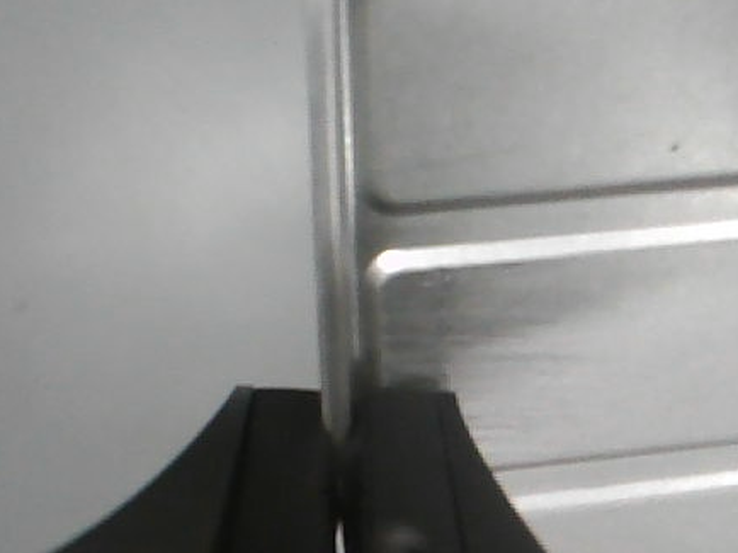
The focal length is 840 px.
> Estimate how far from the lens the point at 288,460 is.
A) 1.8in B) 3.8in
B
> Give the depth of the point at 592,448 relative to the camera.
A) 1.3in B) 0.6in C) 5.4in D) 2.6in
C
> Please tell me the depth of the point at 696,119 as seen from the camera.
A) 8.6in B) 4.9in
B
> So how far is the point at 514,198 from the tray at 619,327?
1.0in
> So how far away from us is the tray at 619,327 in this picture?
A) 2.8in B) 5.1in C) 9.2in
B
